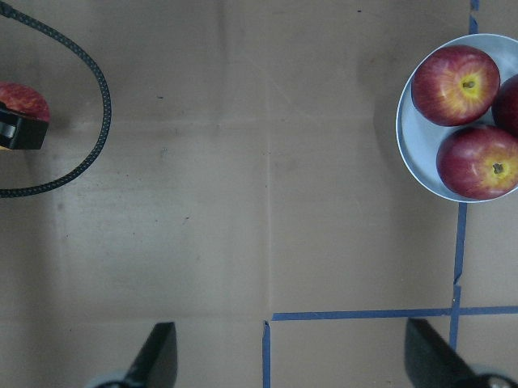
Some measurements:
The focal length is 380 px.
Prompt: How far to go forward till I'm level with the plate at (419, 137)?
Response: 27.7 centimetres

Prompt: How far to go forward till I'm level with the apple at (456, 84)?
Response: 21.2 centimetres

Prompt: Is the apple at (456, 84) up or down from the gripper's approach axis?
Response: Up

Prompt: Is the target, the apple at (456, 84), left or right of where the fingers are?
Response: Right

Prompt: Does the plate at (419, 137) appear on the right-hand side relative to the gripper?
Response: Yep

